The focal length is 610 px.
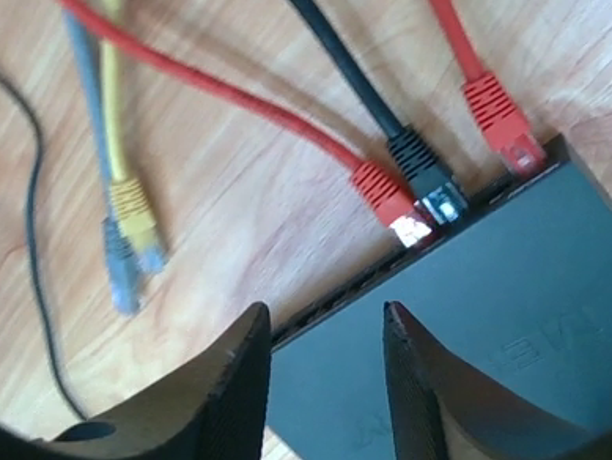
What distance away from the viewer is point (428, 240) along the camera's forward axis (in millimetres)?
205

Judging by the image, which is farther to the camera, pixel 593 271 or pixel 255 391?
pixel 593 271

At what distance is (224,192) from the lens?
23.8cm

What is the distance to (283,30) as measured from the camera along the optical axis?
0.669ft

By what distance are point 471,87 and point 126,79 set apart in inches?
4.93

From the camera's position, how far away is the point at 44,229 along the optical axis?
269 millimetres

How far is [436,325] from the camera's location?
8.25 inches

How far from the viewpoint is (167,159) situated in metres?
0.24

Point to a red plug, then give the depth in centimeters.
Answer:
(386, 197), 20.4 centimeters

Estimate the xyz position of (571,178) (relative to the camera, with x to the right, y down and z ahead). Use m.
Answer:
(0.078, -0.015, 0.175)

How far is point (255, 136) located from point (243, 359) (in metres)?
0.13

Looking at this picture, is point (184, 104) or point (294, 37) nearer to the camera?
point (294, 37)

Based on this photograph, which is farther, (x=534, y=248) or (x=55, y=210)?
(x=55, y=210)

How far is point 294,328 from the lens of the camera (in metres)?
0.23

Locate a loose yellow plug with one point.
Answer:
(134,208)

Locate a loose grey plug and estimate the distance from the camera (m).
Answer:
[121, 268], 0.253 m

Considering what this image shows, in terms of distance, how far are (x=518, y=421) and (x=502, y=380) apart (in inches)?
5.76

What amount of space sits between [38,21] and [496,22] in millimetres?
162

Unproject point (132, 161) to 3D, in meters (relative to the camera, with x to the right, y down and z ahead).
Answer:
(-0.068, -0.027, 0.242)

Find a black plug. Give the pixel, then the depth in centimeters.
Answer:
(422,167), 19.5 centimeters

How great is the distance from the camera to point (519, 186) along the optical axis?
0.18m
